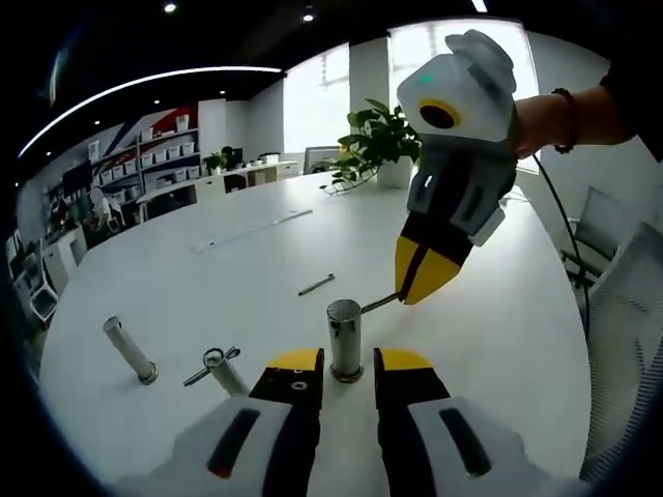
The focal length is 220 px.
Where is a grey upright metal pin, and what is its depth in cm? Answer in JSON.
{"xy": [344, 335], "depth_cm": 12.0}
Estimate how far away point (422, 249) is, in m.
0.154
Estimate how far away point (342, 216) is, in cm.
48.5
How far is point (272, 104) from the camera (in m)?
3.763
